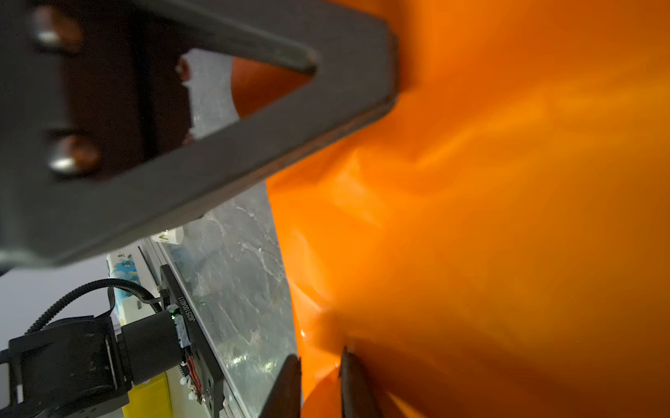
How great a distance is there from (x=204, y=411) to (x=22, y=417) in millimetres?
183

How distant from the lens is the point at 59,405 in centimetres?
21.4

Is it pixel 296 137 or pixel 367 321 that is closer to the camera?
pixel 296 137

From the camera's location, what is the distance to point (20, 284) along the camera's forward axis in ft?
1.541

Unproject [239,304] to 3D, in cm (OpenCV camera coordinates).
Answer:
(-6.8, 6.3, 19.3)

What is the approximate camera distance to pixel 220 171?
0.177 feet

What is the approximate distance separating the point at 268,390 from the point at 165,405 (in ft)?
2.038

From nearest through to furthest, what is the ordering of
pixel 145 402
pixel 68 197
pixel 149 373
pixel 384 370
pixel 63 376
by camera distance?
pixel 68 197
pixel 384 370
pixel 63 376
pixel 149 373
pixel 145 402

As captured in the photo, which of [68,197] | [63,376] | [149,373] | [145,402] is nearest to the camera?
[68,197]

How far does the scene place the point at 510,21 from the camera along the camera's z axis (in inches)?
1.85

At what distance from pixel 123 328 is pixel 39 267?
0.308 metres

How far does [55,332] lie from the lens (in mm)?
241

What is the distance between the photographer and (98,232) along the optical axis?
50mm

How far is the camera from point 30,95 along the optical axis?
0.047 meters

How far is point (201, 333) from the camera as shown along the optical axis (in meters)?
0.292

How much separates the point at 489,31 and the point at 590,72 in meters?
0.016

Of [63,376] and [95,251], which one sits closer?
[95,251]

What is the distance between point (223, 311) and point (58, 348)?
16.3cm

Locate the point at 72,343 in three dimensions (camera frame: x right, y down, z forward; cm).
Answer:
(-24.2, 11.6, 24.1)

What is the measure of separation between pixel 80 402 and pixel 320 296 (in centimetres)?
27.3

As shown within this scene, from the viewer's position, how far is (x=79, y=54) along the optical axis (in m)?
0.051

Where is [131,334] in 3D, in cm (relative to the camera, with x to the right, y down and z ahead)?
(-21.4, 12.3, 27.9)

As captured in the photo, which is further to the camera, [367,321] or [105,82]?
[367,321]
